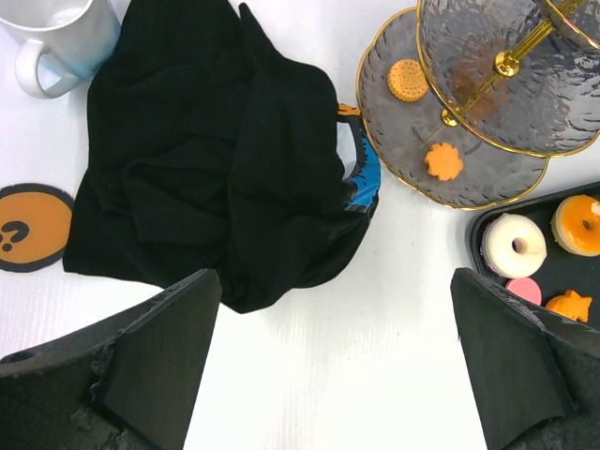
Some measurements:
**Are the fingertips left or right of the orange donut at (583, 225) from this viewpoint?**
Left.

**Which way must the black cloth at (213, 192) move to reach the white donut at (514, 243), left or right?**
Right.

